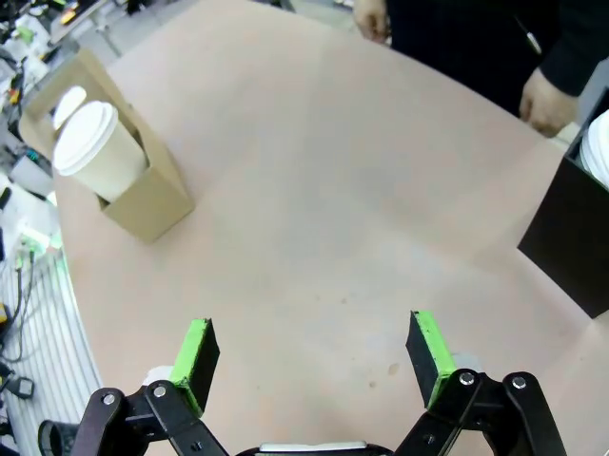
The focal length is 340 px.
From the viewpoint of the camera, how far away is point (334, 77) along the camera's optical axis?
47.0 cm

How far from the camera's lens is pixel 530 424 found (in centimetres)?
6.7

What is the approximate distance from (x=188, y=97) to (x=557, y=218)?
0.573 metres

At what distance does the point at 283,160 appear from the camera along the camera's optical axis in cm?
42.3

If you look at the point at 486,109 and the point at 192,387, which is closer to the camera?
the point at 192,387

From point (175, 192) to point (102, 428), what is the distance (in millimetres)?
356

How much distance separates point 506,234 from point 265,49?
49.7cm

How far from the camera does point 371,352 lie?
0.295 metres

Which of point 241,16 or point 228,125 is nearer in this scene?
point 228,125

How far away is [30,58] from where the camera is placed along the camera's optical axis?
1.407m

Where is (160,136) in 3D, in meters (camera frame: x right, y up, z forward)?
(-0.240, 0.167, 0.528)

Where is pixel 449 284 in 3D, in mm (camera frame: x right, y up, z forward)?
(134, -45, 301)

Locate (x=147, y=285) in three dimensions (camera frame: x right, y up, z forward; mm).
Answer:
(-197, -62, 400)

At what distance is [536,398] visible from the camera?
0.246 ft

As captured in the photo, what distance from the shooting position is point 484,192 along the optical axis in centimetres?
32.9

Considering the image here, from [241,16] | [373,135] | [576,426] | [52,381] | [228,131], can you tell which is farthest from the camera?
[241,16]

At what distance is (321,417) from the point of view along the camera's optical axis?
0.921 ft

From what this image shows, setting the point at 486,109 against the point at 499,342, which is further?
the point at 486,109

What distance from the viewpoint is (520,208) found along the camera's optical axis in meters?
0.310

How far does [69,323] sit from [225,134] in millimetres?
527

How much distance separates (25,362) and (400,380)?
2.753 ft

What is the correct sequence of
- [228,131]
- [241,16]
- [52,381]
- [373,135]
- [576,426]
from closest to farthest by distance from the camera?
[576,426] → [373,135] → [228,131] → [52,381] → [241,16]

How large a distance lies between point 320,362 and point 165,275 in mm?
217
